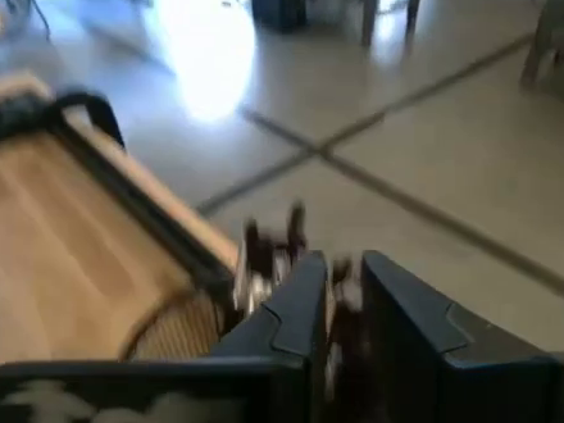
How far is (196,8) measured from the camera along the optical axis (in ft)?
11.880

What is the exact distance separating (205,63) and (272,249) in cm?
282.1

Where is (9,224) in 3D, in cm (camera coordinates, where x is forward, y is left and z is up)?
(36.1, 22.6, -1.1)

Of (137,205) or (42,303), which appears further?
(137,205)

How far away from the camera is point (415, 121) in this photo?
2.137 meters

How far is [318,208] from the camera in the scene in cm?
165.1

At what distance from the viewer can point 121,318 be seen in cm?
28.5

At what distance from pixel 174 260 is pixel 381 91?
2.312 m

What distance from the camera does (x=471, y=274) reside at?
1362mm

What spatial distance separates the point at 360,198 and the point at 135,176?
1374mm

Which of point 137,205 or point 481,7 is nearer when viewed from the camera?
point 137,205

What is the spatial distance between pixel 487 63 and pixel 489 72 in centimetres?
15.4

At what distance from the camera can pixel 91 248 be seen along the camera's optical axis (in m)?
0.337

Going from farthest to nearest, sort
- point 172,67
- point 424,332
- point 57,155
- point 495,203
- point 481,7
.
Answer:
point 481,7 → point 172,67 → point 495,203 → point 57,155 → point 424,332

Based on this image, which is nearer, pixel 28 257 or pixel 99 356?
pixel 99 356

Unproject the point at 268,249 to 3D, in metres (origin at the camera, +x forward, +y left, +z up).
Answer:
(0.163, 0.005, -0.014)

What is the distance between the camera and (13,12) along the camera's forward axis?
10.141 feet

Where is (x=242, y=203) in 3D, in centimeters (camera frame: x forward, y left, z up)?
(169.9, 15.4, 3.5)

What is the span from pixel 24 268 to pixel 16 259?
14 millimetres

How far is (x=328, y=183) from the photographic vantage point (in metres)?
1.760

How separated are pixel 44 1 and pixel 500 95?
12.553 feet

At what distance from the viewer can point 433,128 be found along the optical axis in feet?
6.804

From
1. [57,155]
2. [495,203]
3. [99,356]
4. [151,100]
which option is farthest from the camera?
[151,100]
